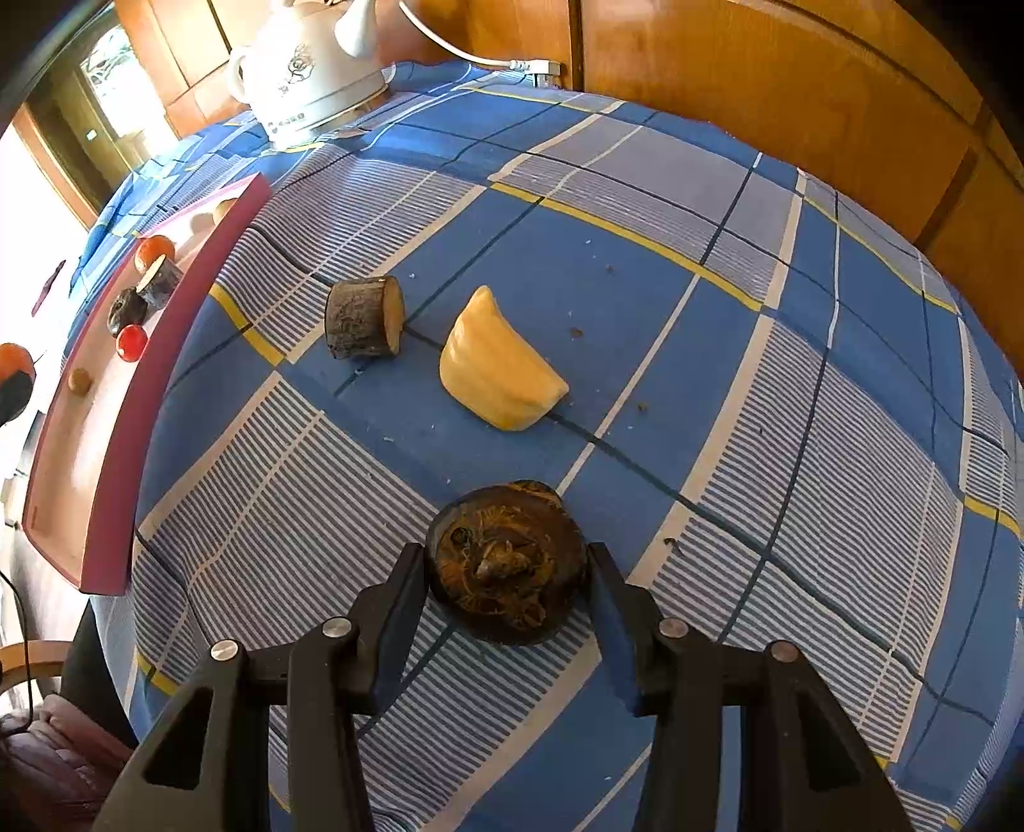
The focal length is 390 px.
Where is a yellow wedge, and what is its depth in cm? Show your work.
Position in the image: (496, 368)
Endpoints: (454, 323), (535, 422)
Apparent span = √((535 − 454)² + (422 − 323)²) = 128 px
True span ≈ 4.3 cm
Depth = focal length × true span ÷ apparent span = 390 × 4.3 ÷ 128 = 13.1 cm
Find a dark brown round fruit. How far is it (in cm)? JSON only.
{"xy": [506, 560], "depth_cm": 9.8}
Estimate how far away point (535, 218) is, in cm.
18.4
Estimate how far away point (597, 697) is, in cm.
10.4
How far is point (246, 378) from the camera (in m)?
0.160
